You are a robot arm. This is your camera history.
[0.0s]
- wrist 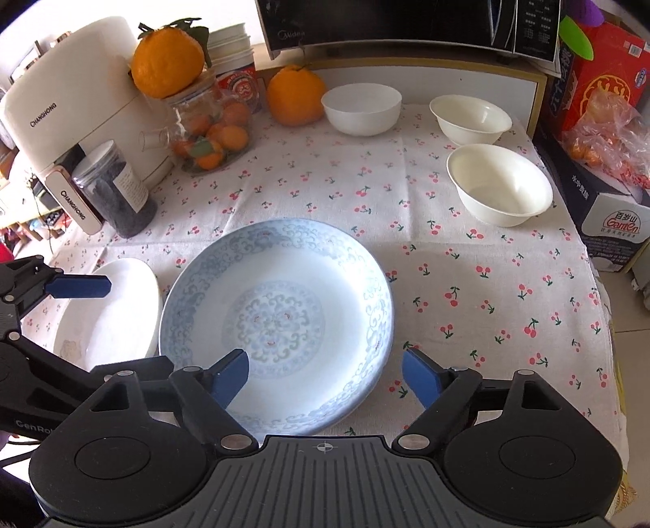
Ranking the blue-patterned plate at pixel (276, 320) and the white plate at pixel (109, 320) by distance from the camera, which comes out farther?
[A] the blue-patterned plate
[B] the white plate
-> B
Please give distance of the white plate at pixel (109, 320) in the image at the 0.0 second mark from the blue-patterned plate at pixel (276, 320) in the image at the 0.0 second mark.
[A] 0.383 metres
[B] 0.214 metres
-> B
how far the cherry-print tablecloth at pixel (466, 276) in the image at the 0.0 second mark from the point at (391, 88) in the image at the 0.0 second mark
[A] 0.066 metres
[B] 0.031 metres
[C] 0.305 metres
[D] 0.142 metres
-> C
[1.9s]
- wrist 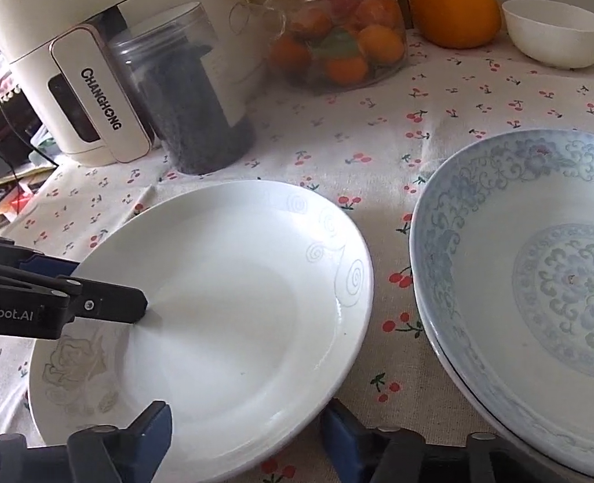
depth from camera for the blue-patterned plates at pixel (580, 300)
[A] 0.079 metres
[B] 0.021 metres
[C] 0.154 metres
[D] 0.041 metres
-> C
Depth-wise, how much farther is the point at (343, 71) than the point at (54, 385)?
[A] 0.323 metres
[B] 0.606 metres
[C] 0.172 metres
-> C
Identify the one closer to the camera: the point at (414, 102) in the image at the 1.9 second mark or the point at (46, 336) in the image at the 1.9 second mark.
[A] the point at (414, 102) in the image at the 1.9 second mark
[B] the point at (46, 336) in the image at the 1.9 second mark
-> B
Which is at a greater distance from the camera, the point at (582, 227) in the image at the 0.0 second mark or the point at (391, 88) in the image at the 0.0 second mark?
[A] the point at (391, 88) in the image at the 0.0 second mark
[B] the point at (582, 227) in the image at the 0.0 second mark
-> B
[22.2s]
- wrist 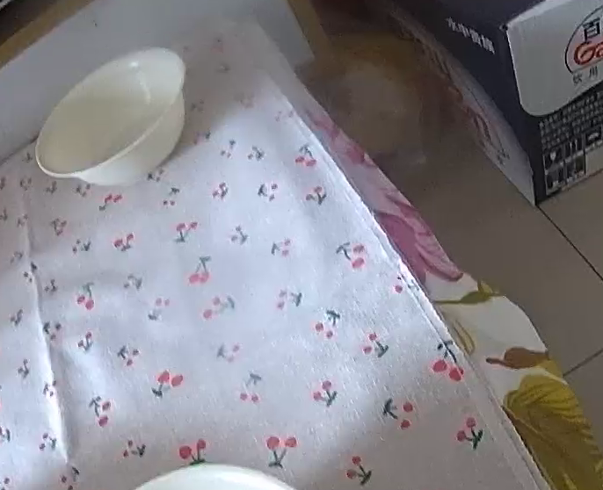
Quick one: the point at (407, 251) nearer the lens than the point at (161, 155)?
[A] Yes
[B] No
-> A
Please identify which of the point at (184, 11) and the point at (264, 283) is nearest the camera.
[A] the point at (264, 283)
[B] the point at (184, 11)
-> A
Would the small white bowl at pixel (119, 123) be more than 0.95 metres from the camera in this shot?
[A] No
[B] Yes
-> A
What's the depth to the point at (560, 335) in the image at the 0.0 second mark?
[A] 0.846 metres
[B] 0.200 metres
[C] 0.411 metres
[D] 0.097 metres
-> B
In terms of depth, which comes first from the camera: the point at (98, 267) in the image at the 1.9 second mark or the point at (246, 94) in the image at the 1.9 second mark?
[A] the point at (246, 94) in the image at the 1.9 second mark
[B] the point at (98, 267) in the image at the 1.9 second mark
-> B
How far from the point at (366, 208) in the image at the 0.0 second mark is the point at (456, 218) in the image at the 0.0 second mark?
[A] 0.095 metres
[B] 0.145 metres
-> A
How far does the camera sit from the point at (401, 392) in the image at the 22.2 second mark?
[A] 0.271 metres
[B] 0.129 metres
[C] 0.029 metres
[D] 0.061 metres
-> A
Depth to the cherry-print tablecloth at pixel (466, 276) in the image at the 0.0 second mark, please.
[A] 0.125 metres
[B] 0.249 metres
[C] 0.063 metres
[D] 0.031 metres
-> B
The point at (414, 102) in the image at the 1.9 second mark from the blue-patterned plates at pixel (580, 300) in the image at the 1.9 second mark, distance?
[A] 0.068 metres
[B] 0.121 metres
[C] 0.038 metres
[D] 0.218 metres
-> D
